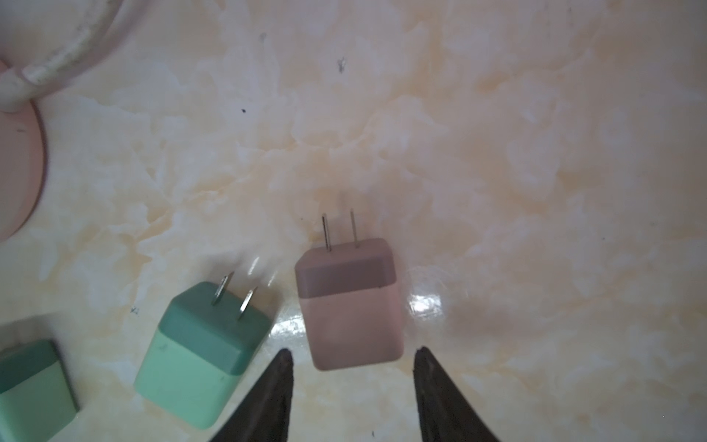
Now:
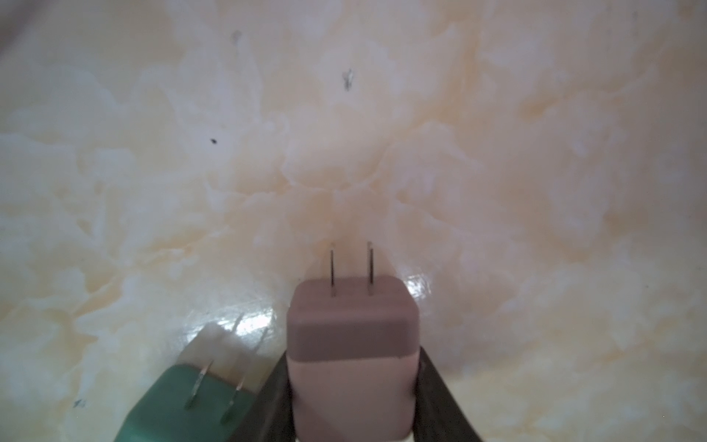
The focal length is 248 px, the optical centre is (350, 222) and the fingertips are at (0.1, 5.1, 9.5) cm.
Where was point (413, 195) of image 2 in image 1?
[392, 153]
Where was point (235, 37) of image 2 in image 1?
[262, 37]
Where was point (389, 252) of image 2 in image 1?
[373, 199]
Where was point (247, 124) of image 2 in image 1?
[268, 98]
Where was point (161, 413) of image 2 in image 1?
[194, 302]
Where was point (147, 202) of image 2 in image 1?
[195, 155]
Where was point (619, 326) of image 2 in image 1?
[581, 275]
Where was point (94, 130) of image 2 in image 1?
[163, 103]
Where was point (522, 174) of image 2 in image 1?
[482, 137]
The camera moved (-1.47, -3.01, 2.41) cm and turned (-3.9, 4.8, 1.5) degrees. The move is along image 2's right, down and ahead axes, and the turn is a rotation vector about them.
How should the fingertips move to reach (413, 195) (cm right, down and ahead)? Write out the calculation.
Match in image 1: (392, 153)
Lens distortion: small
Without the rotation = (392, 153) rotated by (3.9, -4.8, -1.5) degrees = (369, 134)
Disparity in y = 134 - 195 = -61 px
Pixels from centre = 134 - 222 = -88 px
Depth = (focal length * move down - pixels from centre * move ahead) / disparity = (248 * (-3.01) - (-88) * 2.41) / (-61) = (-746.48 - (-212.08)) / (-61) = -534.4 / (-61) = 8.8 cm
Right of the camera = (x - centre x) * depth / focal length = (413 - 350) * 8.8 / 248 = 2.2 cm
Down from the camera = (y - centre y) * depth / focal length = (195 - 222) * 8.8 / 248 = -1.0 cm
Offset = (right, down, depth) - fingertips = (2.2, -1.0, 8.8) - (0.1, 5.1, 9.5) = (2.1, -6.1, -0.7) cm
Would closing now pinch that exact spot? no
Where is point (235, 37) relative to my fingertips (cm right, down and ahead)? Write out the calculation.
Match in image 1: (262, 37)
Lens distortion: small, but non-square pixels can throw off triangulation
Estimated depth: about 8.2 cm
Right of the camera: about -3.8 cm
Down from the camera: about -5.7 cm
Offset = (right, down, depth) - fingertips = (-3.8, -5.7, 8.2) - (0.1, 5.1, 9.5) = (-3.9, -10.8, -1.3) cm
Would closing now pinch that exact spot? no
